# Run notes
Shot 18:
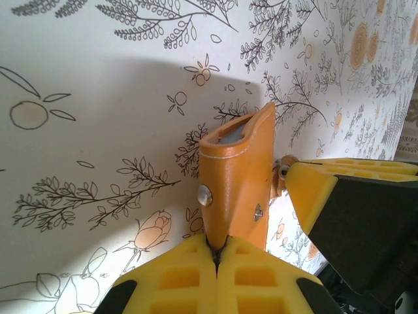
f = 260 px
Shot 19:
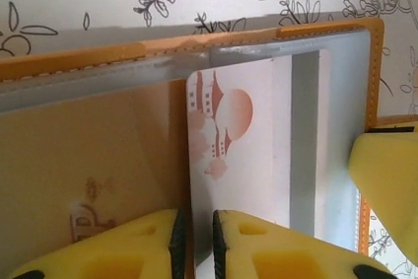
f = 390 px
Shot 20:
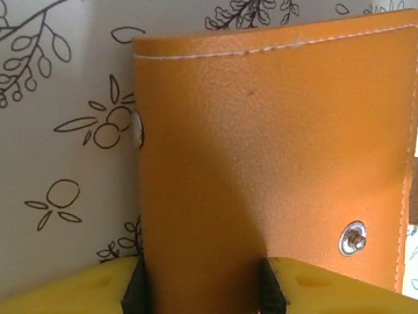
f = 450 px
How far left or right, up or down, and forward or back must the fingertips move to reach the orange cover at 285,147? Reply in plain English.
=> The displacement from the fingertips to the orange cover at 285,147 in the end-effector frame is 16 mm to the right, 27 mm up and 7 mm forward.
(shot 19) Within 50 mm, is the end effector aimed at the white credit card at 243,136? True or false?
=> True.
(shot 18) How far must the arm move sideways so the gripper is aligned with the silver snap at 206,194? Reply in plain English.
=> In the left-right direction, the silver snap at 206,194 is displaced from the claw by 3 mm to the left.
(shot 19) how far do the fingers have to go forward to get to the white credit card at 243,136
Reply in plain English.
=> Along the gripper's pointing direction, the white credit card at 243,136 lies ahead of the fingertips by 11 mm.
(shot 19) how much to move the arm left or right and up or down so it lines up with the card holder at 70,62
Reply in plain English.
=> The in-plane displacement between the gripper axis and the card holder at 70,62 amounts to 25 mm to the left and 43 mm up.
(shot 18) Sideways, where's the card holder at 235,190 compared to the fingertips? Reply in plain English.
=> The left/right gap between the gripper fingers and the card holder at 235,190 measures 6 mm to the right.
